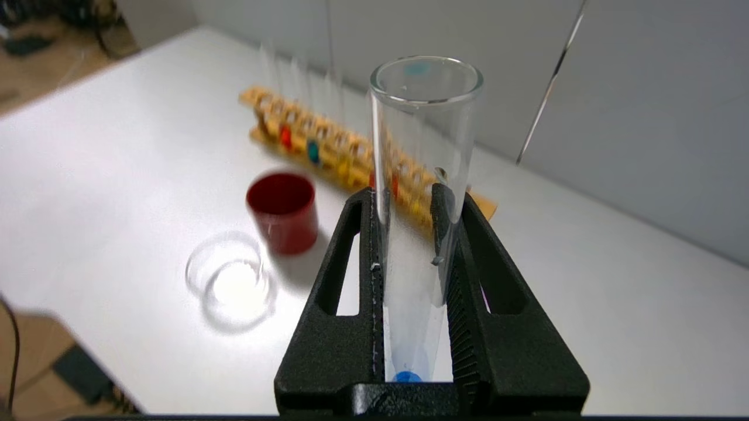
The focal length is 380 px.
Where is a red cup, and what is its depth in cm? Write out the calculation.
Pixel: (279, 193)
Endpoints: (277, 173), (286, 254)
Size in pixels = sqrt((286 - 277)**2 + (254 - 173)**2) = 81 px
True size ~ 10.3 cm
Depth = focal length * true size / size in pixels = 380 * 10.3 / 81 = 48.3 cm
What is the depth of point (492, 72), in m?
0.547
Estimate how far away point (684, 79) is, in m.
0.416
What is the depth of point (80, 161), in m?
0.598
